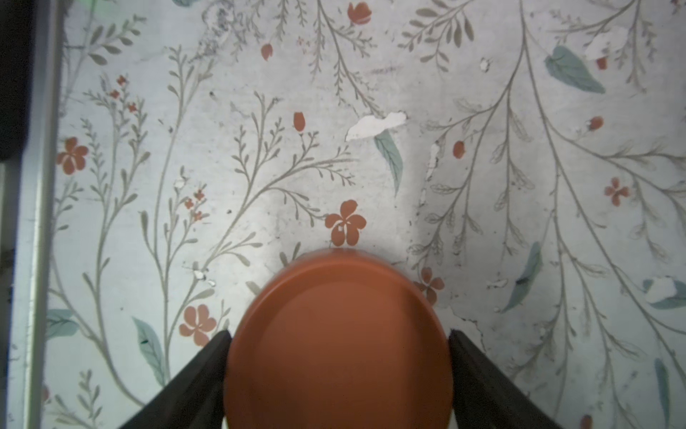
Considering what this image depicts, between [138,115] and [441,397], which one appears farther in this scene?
[138,115]

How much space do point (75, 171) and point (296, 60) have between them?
0.11m

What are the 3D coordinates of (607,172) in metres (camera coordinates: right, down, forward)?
(0.132, -0.017, 0.118)

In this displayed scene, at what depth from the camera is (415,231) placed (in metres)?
0.11

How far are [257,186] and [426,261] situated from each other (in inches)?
3.37

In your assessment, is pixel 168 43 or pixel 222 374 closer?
pixel 222 374

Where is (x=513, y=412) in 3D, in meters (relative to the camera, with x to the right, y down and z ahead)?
(0.044, 0.048, 0.061)

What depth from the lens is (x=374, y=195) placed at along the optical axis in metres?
0.11

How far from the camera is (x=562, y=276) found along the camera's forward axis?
113 millimetres

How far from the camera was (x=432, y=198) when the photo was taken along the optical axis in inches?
4.50

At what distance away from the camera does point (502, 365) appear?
0.357 feet

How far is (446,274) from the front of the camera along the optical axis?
0.11m

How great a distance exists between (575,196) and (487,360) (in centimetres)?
9.3

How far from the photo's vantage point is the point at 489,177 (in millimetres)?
116

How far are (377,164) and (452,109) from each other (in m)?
0.05

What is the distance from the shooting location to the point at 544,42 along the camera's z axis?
123mm

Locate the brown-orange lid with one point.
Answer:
(338, 296)
